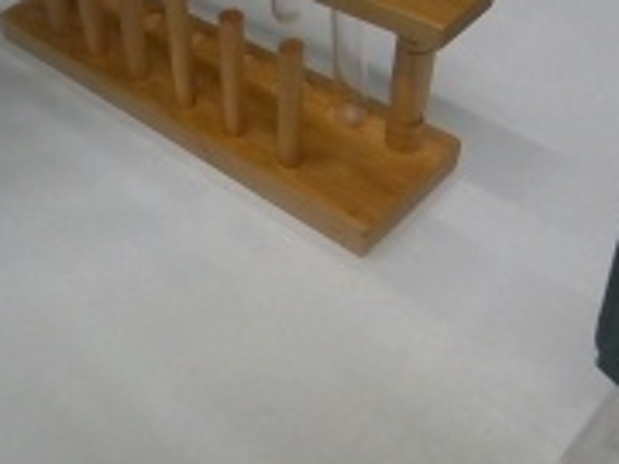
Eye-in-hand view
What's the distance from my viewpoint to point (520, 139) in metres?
0.34
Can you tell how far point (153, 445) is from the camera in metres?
0.24
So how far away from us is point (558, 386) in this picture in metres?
0.26
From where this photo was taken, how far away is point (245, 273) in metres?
0.29
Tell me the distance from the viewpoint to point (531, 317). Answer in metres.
0.28
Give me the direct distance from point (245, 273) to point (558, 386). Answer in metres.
0.11
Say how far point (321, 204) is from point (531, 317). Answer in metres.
0.08
